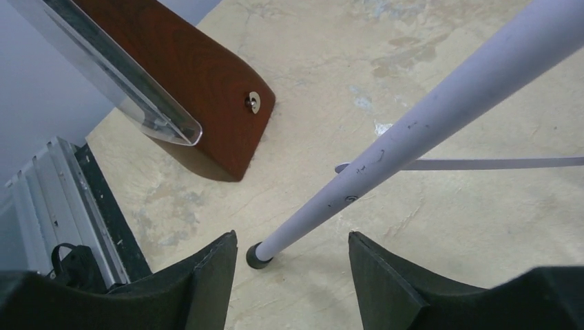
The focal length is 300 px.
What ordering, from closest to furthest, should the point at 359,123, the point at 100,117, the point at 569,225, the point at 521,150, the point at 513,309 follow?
1. the point at 513,309
2. the point at 569,225
3. the point at 521,150
4. the point at 359,123
5. the point at 100,117

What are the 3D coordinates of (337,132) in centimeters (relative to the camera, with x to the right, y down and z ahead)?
(3.7, -3.3, 27.6)

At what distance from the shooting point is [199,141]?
0.799 feet

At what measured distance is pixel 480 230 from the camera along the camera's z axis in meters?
0.205

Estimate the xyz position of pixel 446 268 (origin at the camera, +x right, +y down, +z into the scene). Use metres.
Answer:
(0.102, 0.069, 0.204)

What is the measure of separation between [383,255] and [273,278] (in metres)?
0.157

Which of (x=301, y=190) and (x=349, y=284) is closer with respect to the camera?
(x=349, y=284)

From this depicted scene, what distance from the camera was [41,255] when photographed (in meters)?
0.349

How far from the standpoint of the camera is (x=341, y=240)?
0.236 m

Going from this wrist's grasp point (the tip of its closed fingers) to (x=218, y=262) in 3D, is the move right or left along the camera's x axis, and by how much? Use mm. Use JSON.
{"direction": "left", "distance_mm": 25}

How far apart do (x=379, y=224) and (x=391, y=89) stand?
0.412 feet

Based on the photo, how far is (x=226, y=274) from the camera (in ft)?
0.351

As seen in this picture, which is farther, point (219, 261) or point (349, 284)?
point (349, 284)

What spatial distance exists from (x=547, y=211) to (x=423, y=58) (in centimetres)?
15.9

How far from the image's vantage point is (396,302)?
72 millimetres

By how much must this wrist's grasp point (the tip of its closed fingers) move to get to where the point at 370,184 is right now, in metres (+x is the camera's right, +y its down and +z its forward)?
(0.028, -0.030, -0.040)

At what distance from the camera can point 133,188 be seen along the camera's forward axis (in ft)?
1.129

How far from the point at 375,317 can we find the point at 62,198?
432mm

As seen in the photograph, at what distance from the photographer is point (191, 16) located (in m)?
0.434

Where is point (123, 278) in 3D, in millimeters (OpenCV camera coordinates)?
(-177, 113, 302)

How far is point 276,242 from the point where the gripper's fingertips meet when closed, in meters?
0.050

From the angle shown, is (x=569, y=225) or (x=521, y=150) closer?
(x=569, y=225)

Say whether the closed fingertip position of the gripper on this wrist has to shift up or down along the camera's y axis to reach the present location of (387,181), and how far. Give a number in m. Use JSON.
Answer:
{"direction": "up", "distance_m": 0.025}

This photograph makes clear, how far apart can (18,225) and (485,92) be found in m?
0.527

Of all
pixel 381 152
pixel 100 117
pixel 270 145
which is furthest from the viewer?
pixel 100 117

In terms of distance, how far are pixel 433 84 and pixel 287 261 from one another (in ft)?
0.648

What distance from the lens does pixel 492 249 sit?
19.9 cm
